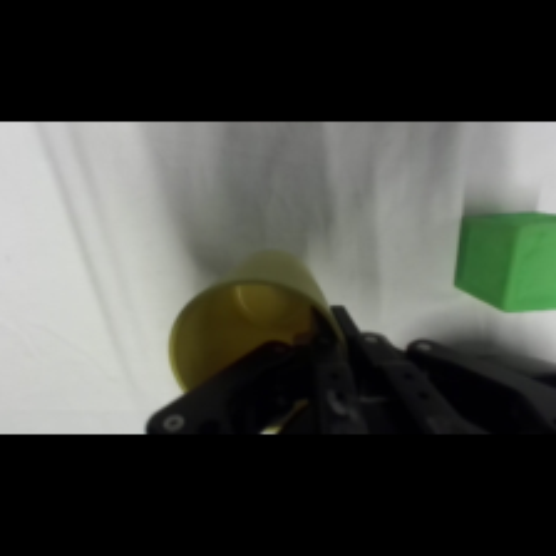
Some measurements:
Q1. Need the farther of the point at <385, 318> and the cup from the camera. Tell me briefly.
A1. The point at <385, 318>, by depth.

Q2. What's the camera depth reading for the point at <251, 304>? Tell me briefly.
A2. I'd estimate 8.0 inches.

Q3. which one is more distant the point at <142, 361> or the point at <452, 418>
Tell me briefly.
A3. The point at <142, 361>.

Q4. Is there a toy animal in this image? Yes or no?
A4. No.

